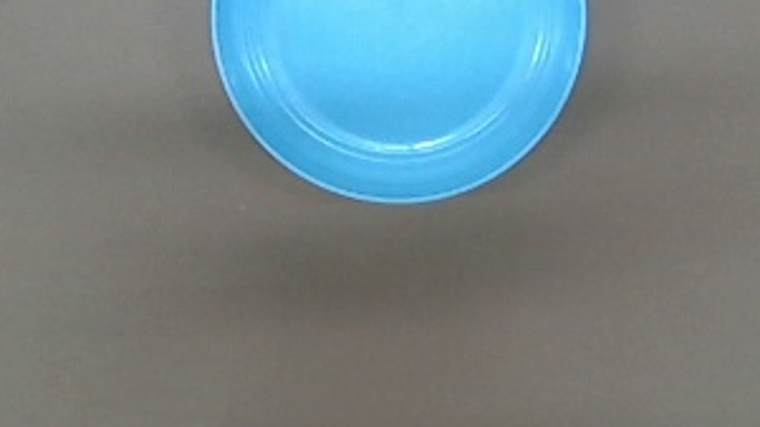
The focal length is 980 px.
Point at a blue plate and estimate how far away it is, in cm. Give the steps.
Pixel: (400, 13)
Opposite edges: (213, 16), (584, 16)
Span in the image = 584 - 213 = 371 px
Physical span ≈ 19.7 cm
Depth = focal length · physical span / span in the image = 980 · 19.7 / 371 = 52.0 cm
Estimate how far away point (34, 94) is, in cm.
55.2
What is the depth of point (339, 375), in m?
0.584
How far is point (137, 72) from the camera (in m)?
0.549
